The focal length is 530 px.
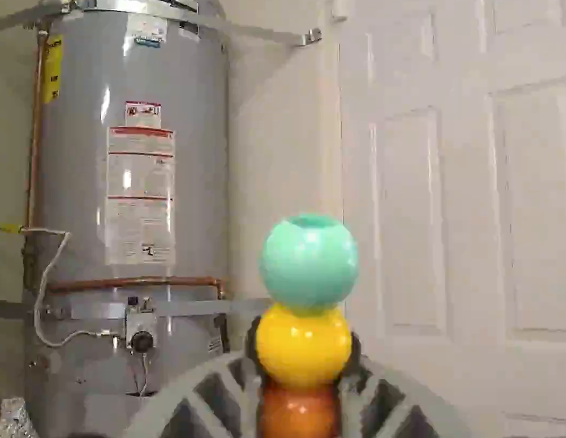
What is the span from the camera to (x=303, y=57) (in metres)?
1.692

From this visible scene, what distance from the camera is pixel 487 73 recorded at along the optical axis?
1.309 m

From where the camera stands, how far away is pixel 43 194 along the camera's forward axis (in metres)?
1.436

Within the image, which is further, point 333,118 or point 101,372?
point 333,118

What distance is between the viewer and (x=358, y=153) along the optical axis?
1.563 meters

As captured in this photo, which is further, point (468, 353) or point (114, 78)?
point (114, 78)

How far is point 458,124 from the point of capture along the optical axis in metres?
1.355

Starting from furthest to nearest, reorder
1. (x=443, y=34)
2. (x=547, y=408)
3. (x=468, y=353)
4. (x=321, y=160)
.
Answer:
(x=321, y=160)
(x=443, y=34)
(x=468, y=353)
(x=547, y=408)

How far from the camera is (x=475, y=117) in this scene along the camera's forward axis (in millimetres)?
1323

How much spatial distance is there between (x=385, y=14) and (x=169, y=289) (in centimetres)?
102.3

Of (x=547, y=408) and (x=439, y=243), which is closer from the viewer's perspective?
(x=547, y=408)

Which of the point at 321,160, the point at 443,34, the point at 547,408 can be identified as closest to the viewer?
the point at 547,408

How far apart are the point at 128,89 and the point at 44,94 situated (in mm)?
261

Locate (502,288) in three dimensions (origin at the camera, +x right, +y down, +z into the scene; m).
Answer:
(0.539, 0.172, 1.246)

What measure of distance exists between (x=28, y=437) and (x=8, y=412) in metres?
0.091

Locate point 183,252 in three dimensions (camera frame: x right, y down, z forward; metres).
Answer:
(-0.286, 0.095, 1.499)

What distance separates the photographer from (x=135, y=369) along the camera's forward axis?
132.7 cm

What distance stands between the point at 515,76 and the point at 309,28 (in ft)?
2.335

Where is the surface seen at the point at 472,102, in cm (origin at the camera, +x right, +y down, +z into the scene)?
(49.7, -30.5, 133.4)

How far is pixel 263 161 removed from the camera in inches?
69.43

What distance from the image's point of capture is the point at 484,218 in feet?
4.227

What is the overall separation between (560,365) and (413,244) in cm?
47.6

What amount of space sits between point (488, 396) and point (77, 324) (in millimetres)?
1063
